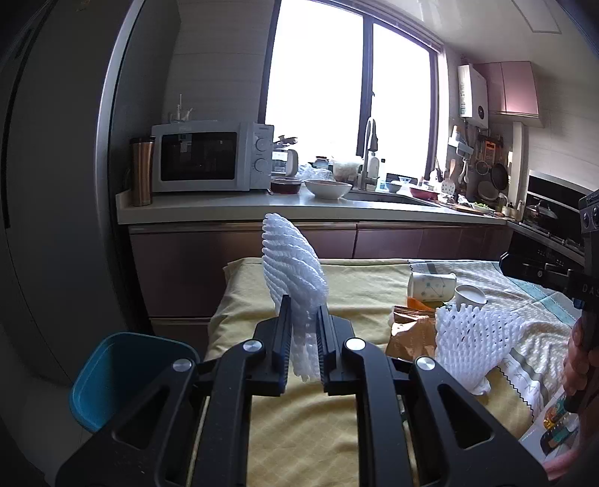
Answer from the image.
> Could you estimate how far the copper flask is from the camera in cm? Reply in plain English. If something is missing from the image, reply 'missing'.
The camera is 51.3 cm from the copper flask.
> Find a bowl and give the pixel. If something is missing from the image, reply 'missing'.
(327, 189)
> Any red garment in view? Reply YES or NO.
NO
> the spot at (346, 111) vs the spot at (467, 171), which is further away
Reply in plain English.
The spot at (467, 171), by depth.
> What's the distance to the spot at (430, 117) from the camera position in cm? Reply in plain English.
Roughly 148.0 cm.
